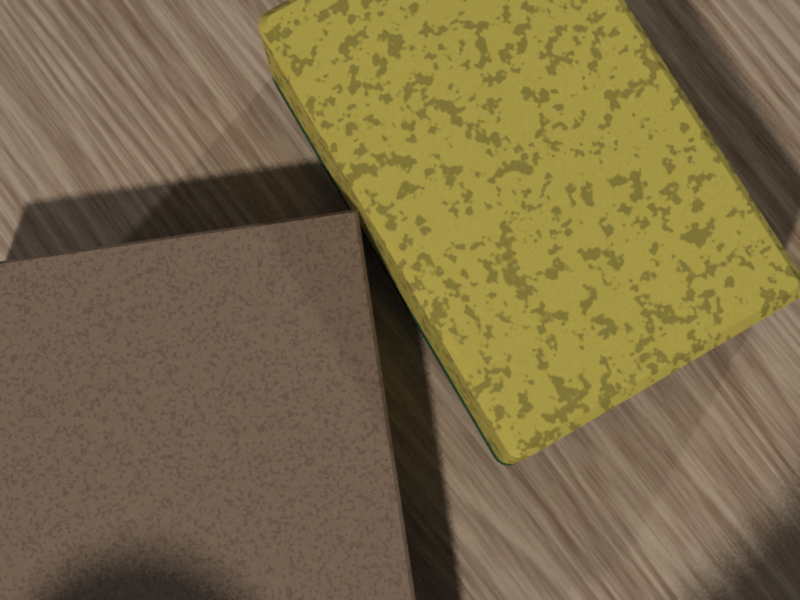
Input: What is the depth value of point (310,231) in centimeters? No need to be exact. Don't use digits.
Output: twenty-eight centimetres
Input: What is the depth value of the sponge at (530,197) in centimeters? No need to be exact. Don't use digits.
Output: twenty-six centimetres
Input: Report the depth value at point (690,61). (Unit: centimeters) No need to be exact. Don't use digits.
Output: thirty-one centimetres
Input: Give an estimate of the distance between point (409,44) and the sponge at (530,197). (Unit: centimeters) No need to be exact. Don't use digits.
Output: four centimetres
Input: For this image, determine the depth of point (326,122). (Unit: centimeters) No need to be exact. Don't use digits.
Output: twenty-seven centimetres
